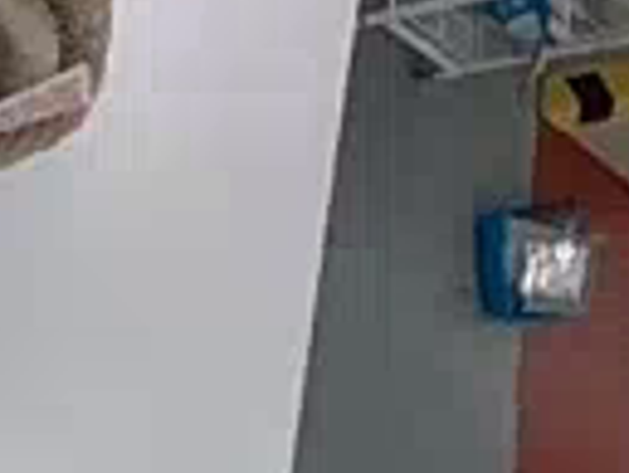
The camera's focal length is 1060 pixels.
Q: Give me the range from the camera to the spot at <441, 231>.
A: About 208.2 cm.
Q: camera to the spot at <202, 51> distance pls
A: About 46.8 cm.
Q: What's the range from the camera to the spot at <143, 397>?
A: About 43.2 cm.
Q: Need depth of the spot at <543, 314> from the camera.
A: About 221.8 cm.
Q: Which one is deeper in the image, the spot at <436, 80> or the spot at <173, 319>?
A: The spot at <436, 80>.
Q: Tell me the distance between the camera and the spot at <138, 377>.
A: About 43.0 cm.
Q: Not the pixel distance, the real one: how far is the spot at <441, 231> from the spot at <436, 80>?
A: About 30.3 cm.
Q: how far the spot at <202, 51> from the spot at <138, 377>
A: About 14.5 cm.
